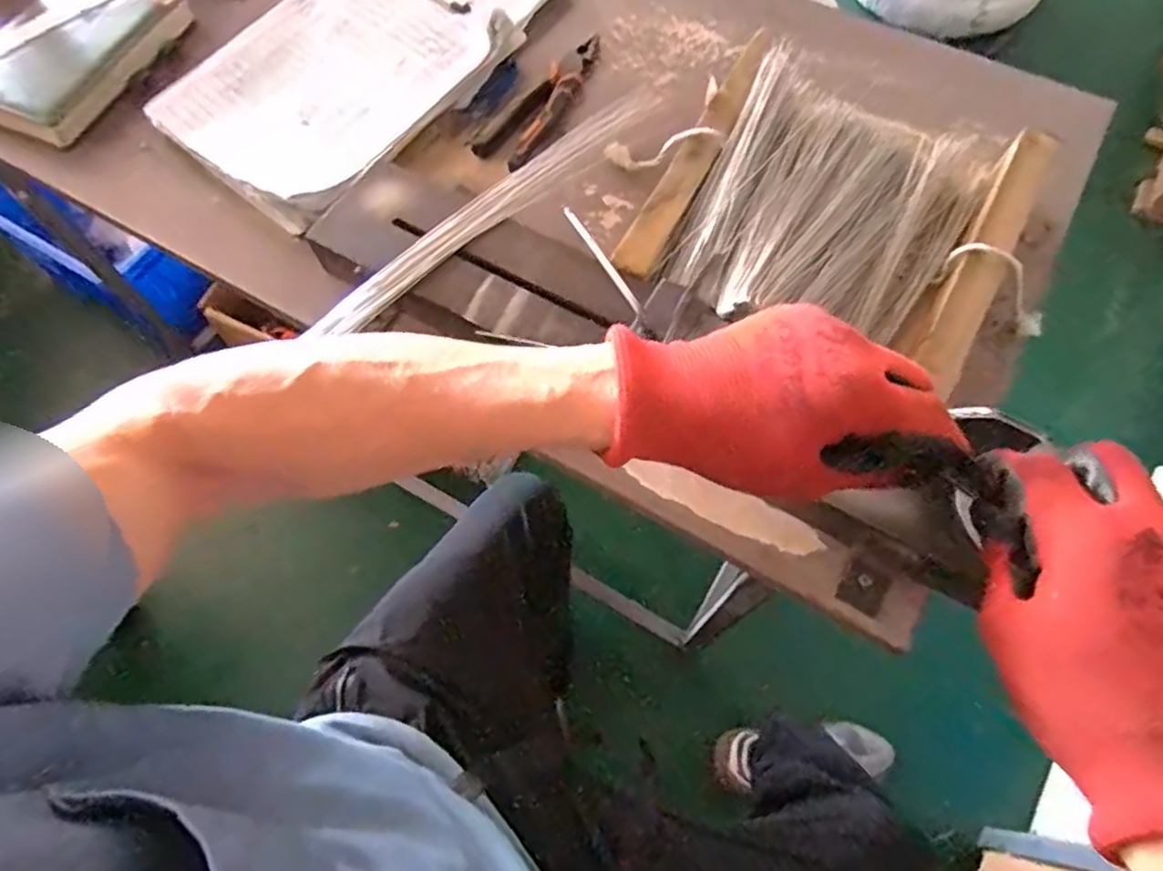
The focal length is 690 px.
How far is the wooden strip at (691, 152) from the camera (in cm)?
58.4
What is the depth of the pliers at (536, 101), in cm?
68.1
